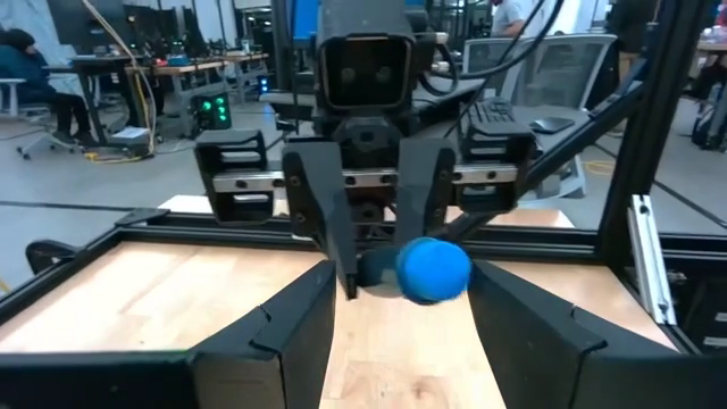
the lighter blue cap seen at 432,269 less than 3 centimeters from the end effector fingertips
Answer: Yes
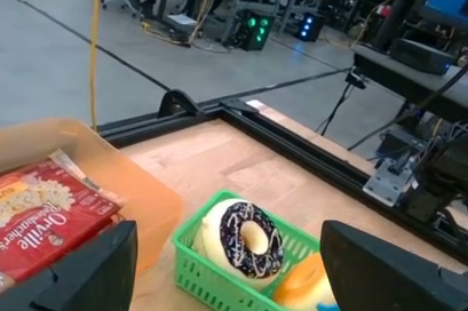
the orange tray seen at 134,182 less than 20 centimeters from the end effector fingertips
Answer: No
